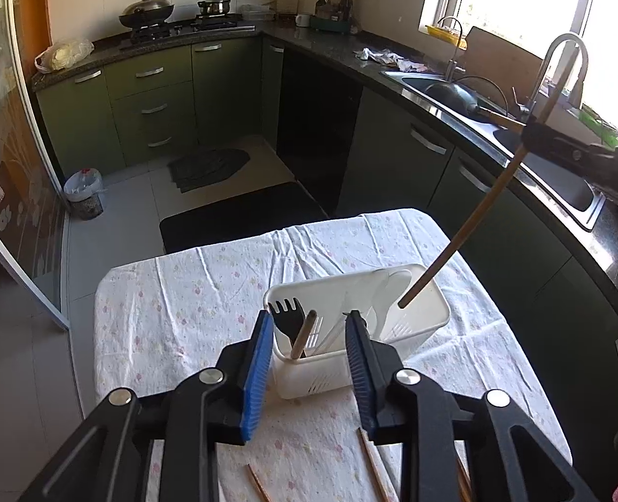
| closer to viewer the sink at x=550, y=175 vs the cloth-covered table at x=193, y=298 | cloth-covered table |
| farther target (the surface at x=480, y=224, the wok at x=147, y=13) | wok at x=147, y=13 |
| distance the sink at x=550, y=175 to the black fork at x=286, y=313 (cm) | 103.8 |
